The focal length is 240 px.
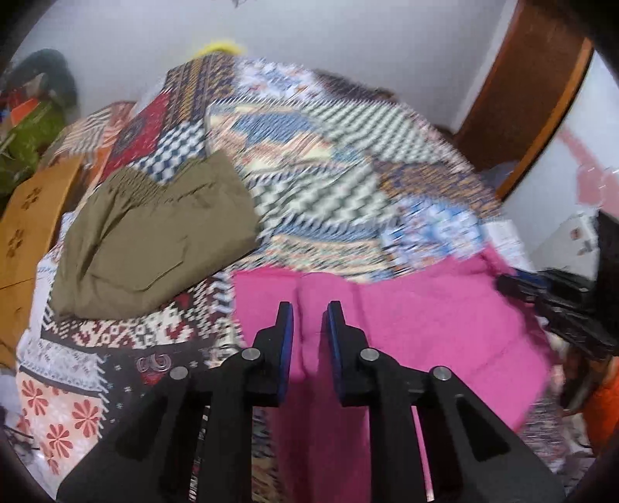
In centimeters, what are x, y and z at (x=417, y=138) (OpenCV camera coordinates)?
(22.5, -23.4, 42.6)

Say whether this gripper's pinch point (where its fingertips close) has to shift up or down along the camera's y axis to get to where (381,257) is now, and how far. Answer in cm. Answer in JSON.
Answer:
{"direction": "up", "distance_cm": 2.7}

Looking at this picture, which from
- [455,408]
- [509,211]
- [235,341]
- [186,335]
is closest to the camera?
[455,408]

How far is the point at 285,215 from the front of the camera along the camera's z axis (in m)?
0.21

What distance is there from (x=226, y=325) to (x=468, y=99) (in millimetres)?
2491

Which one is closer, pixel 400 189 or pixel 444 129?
pixel 400 189

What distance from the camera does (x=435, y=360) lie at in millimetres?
139

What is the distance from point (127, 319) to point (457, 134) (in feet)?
8.31

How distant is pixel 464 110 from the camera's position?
1.61 meters

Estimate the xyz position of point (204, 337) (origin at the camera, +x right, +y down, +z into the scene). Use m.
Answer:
(-0.083, 0.069, 0.166)

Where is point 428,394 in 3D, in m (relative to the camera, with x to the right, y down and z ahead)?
(0.040, 0.050, 0.063)

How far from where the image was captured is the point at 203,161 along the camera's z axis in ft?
0.86

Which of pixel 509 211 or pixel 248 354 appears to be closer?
pixel 248 354

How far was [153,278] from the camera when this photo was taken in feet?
0.60

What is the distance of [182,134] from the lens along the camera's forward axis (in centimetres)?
30.7

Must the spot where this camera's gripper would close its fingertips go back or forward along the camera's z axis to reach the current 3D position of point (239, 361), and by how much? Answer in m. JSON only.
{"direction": "back", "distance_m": 0.056}

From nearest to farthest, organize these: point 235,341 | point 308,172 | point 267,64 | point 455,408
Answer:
1. point 455,408
2. point 235,341
3. point 308,172
4. point 267,64

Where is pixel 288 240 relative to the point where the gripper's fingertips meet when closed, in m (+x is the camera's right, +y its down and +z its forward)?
(-0.018, -0.043, 0.069)

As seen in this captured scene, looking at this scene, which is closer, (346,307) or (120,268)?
(346,307)

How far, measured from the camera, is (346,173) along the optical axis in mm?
280

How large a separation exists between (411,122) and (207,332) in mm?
561

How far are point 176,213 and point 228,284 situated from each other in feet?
0.37

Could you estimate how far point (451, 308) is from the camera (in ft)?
0.54

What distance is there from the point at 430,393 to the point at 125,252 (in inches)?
10.33

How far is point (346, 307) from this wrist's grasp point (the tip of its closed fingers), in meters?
0.03

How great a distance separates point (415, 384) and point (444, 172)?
0.43 metres

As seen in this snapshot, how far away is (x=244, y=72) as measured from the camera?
16.23 inches
